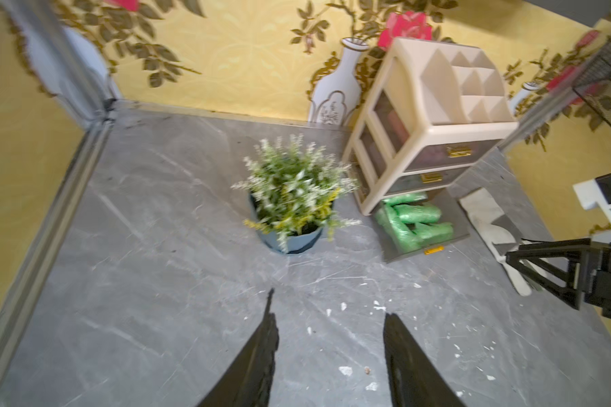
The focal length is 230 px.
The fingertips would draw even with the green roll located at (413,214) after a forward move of 363 mm.
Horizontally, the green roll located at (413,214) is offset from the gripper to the right.
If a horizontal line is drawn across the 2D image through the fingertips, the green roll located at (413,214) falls above it.
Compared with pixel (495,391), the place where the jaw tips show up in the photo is higher.
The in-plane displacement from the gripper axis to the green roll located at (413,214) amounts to 185 mm to the right and 166 mm down.
